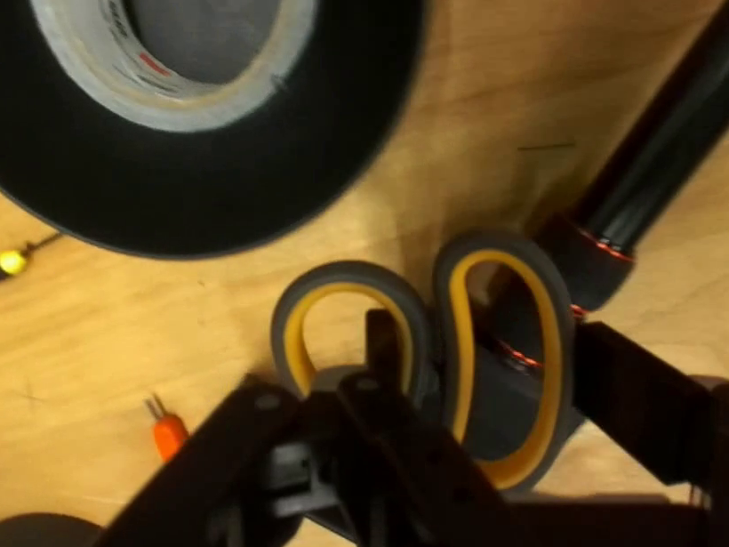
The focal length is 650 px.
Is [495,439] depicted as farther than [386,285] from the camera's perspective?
Yes

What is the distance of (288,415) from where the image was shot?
11.5 centimetres

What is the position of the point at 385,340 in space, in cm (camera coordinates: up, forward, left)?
(-1.5, 15.1, -0.5)

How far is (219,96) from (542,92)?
0.128m

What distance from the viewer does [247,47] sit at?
262 mm

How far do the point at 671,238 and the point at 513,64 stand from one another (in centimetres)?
10.1

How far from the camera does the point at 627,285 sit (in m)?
0.286

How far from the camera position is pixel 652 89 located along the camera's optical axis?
256 mm

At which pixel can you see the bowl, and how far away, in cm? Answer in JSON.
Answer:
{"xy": [156, 199], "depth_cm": 24.8}

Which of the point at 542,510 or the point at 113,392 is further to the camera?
the point at 113,392

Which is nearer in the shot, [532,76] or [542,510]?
[542,510]

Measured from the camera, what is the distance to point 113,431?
34.2 cm

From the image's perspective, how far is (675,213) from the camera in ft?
0.894

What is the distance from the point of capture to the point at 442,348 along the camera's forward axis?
163 millimetres

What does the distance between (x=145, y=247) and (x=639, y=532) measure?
183mm

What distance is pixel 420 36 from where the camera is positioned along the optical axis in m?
0.208

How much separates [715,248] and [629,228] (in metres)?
0.064

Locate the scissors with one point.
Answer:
(550,386)

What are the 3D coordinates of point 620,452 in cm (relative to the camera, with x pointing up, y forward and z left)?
(-8.7, 31.7, -12.4)
